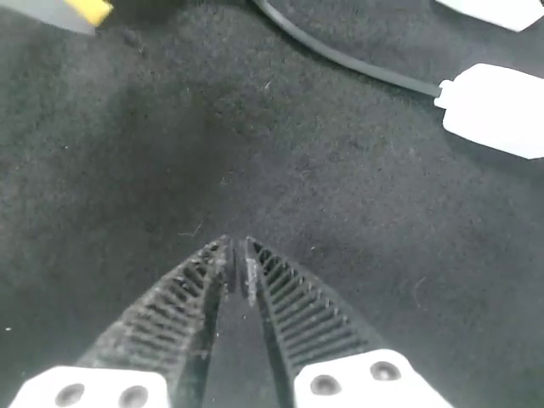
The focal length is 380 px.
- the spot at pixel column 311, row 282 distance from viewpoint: 4.2 inches
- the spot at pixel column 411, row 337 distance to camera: 6.8 inches
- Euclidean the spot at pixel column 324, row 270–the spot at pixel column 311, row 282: 2.6 inches
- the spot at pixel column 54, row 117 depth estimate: 6.5 inches
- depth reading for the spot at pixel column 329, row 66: 6.9 inches
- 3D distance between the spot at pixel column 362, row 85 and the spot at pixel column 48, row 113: 5.4 inches
